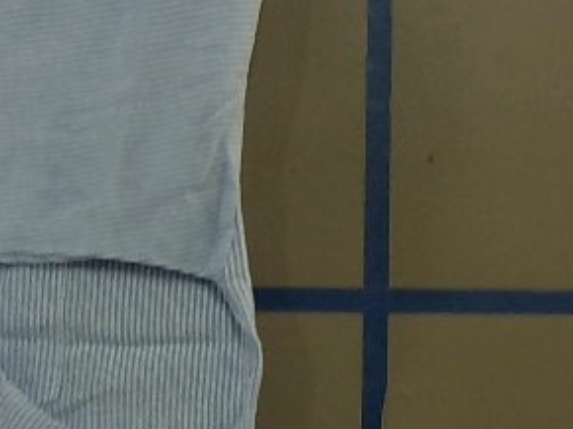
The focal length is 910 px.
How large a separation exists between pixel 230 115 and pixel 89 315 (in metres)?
0.097

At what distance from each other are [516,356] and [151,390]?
145mm

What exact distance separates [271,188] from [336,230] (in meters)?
0.031

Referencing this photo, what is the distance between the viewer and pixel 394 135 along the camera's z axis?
36.5cm

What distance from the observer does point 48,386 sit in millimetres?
362

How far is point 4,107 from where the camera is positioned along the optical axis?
0.373 meters

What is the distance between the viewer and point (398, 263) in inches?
14.17

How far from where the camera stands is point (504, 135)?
363 millimetres

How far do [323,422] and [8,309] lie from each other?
0.133 metres

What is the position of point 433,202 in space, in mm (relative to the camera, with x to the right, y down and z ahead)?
(58, -5, 362)

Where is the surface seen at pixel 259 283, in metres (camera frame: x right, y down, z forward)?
(-0.011, 0.028, 0.362)

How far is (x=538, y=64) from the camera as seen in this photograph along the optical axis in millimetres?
365

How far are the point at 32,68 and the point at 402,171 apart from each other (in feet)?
0.503

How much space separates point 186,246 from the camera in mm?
360

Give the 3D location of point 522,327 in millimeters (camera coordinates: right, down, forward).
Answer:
(93, 44, 355)

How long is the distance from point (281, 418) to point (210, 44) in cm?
15.1

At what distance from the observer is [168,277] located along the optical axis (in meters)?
0.365

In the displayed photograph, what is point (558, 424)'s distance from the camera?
350 mm
